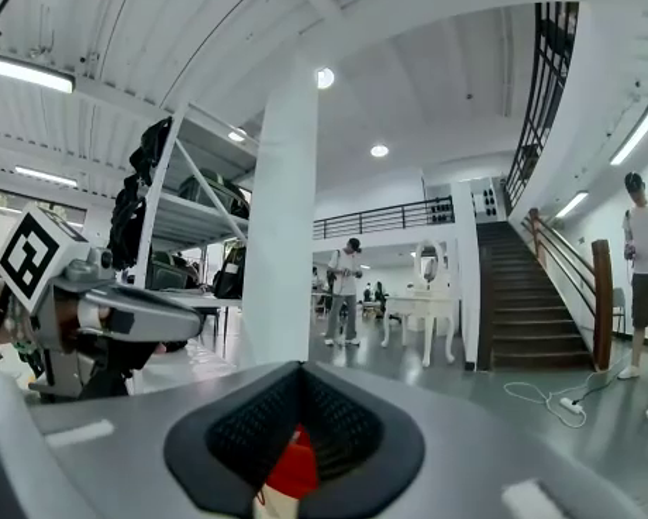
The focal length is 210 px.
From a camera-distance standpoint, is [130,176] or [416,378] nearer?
[130,176]

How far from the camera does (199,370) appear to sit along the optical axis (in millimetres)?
992

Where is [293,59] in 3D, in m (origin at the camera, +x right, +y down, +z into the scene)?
(-0.171, -1.316, 1.084)

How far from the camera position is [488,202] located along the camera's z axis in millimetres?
6361

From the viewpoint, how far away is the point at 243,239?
3.317 feet

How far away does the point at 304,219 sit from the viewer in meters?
1.035

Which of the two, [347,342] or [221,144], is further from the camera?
[347,342]

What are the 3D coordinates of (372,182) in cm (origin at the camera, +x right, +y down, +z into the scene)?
(169.2, -262.7, 704.6)

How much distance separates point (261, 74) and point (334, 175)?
6026mm

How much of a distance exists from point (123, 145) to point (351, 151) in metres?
6.180

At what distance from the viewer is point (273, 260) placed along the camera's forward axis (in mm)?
886

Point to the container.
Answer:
(295,468)

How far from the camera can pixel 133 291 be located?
166 millimetres

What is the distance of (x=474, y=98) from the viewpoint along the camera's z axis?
4180 mm

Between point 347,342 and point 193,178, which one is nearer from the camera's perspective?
point 193,178

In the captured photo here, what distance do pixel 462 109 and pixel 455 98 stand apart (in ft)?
1.706

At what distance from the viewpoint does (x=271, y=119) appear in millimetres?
1061

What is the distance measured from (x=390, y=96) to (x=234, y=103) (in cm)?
473.1
